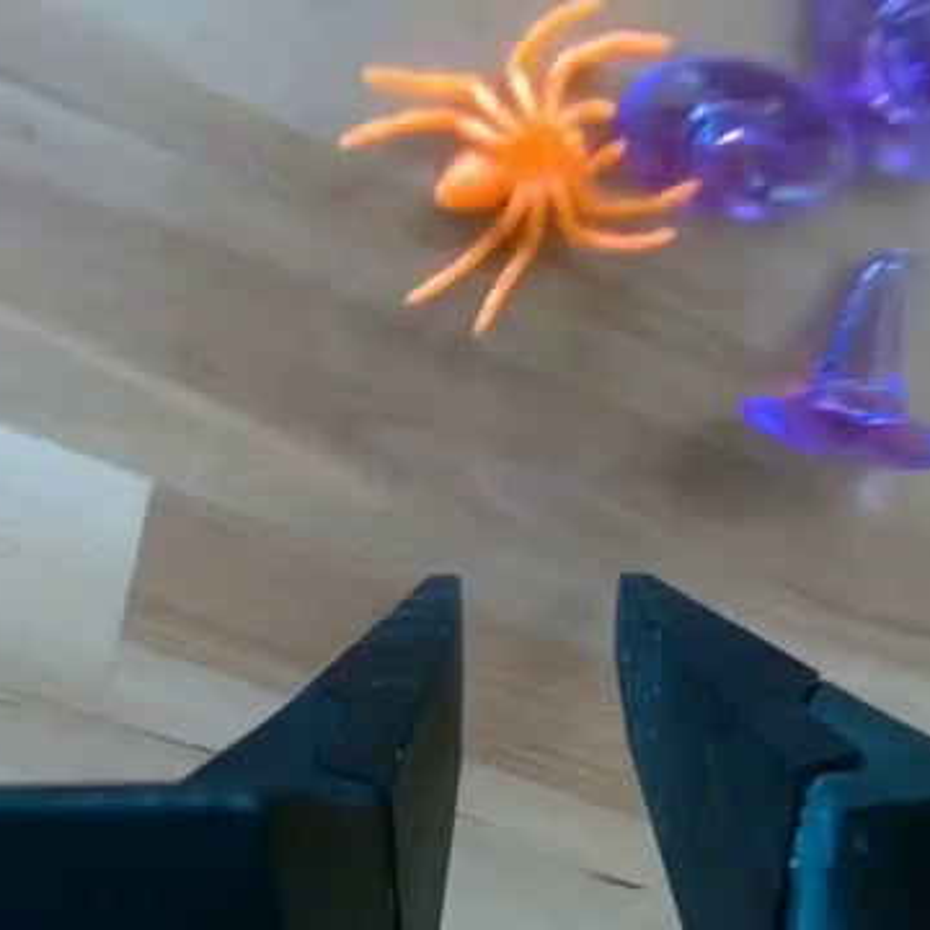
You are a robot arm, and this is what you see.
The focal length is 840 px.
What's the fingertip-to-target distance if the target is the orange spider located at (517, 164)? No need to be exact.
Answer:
roughly 5 centimeters
